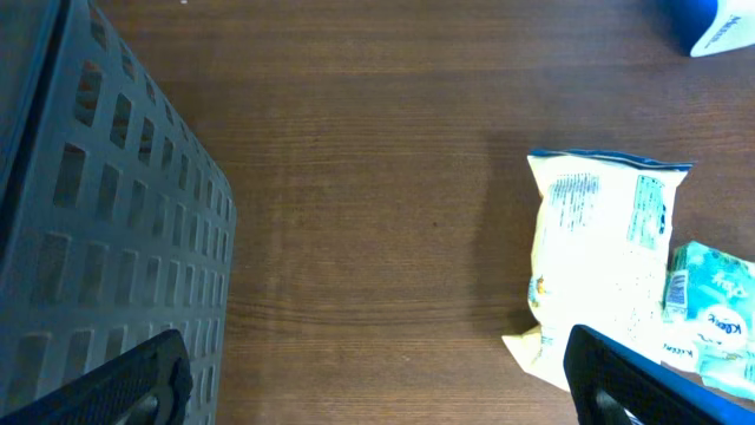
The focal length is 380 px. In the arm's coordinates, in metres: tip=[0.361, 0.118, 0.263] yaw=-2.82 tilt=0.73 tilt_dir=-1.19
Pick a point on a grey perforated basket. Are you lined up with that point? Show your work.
Grey perforated basket: at (119, 216)
Spot straight below the gripper: (394, 328)
Error right in the picture ≈ -0.129 m
Error up in the picture ≈ 0.053 m
Picture right, in the arm's axes = (cos(yaw), sin(yaw)) = (cos(-2.82), sin(-2.82)) = (-0.949, -0.316)
Picture up, in the arm's axes = (-sin(yaw), cos(yaw)) = (0.316, -0.949)
Move = error right × picture right + error up × picture up = -0.129 × (-0.949, -0.316) + 0.053 × (0.316, -0.949) = (0.139, -0.010) m
New position = tip + move = (0.361, 0.118) + (0.139, -0.010) = (0.500, 0.108) m
Distance to move = √(0.139² + (-0.010)²) = 0.139 m
Lined up (within 0.02 m)? 0.139 ≥ 0.02, so no
